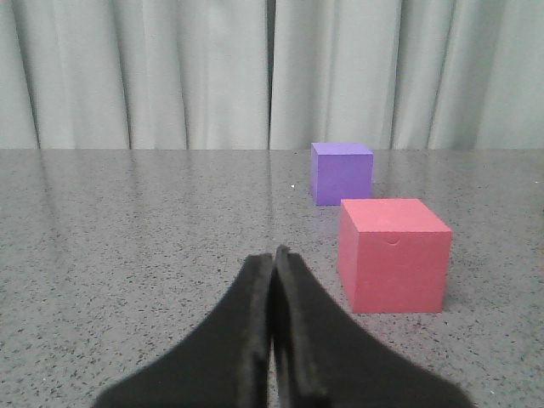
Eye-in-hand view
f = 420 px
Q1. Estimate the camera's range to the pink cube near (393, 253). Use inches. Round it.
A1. 11 in or so.

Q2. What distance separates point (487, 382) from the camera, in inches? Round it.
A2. 9 in.

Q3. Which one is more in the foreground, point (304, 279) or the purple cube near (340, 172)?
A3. I'd say point (304, 279).

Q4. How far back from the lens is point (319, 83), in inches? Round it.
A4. Depth: 28 in.

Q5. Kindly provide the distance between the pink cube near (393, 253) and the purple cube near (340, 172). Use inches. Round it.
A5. 8 in

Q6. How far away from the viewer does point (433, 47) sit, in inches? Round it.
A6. Estimated at 26 in.

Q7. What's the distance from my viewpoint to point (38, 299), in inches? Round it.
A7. Looks like 12 in.

